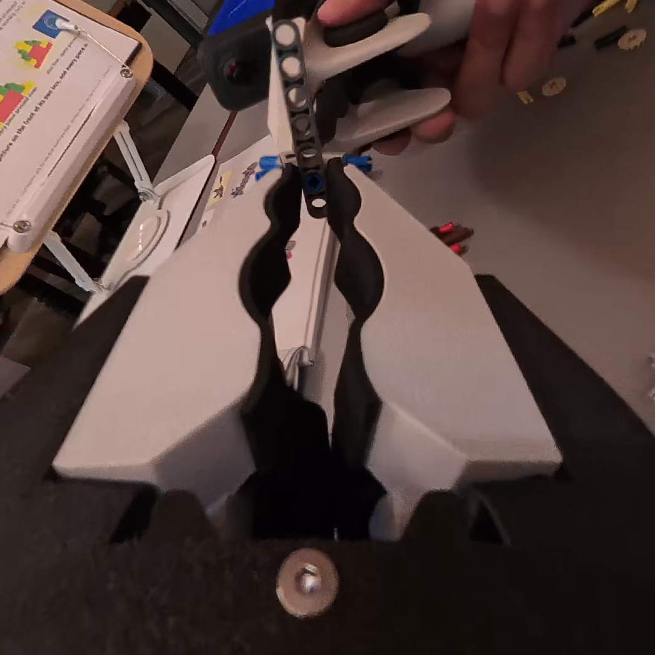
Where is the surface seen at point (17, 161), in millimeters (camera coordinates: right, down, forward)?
(-274, -150, 417)

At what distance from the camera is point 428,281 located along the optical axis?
96mm

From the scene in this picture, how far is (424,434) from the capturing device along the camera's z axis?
72 mm

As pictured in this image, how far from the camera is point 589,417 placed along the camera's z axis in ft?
0.246

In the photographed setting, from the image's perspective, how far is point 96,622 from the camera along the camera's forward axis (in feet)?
0.173

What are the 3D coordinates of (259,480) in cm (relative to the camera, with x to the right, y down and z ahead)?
(-3.3, 6.8, 26.0)

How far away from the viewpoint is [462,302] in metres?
0.092

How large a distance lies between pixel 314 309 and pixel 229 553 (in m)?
0.254

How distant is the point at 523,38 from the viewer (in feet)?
0.657

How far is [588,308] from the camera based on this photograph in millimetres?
203

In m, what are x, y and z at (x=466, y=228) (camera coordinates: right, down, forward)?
(0.072, -0.055, 0.259)

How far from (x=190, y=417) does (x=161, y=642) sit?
0.089 ft

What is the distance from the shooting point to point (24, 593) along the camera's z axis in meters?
0.055

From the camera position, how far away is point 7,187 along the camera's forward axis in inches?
16.14
